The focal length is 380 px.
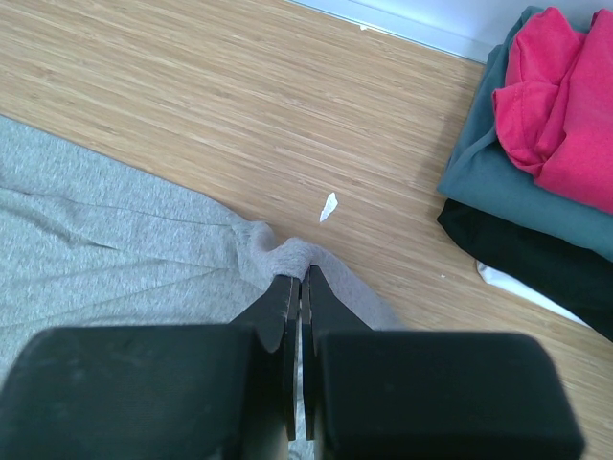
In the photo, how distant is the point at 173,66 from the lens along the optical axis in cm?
37.0

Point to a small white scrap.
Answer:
(329,206)

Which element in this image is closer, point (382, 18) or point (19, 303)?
point (19, 303)

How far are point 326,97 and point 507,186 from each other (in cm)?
18.4

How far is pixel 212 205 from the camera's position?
1.105 ft

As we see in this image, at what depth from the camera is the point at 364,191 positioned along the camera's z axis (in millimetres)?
343

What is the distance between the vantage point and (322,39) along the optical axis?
14.74 inches

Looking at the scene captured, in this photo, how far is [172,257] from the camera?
32.5 cm

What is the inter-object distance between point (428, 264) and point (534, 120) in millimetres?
138

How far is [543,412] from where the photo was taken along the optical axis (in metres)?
0.030

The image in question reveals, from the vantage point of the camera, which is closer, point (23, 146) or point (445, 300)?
point (445, 300)

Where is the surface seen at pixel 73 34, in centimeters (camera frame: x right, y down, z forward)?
(-24.0, -19.9, 37.9)

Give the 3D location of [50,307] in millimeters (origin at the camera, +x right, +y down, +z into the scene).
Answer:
(-221, 67, 318)

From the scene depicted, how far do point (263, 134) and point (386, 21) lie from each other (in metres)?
0.180

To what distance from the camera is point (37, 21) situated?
0.382 meters

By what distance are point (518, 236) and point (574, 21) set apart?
0.664ft

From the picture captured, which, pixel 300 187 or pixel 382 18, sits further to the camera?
pixel 382 18

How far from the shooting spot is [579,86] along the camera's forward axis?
0.258 m

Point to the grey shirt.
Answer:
(115, 249)
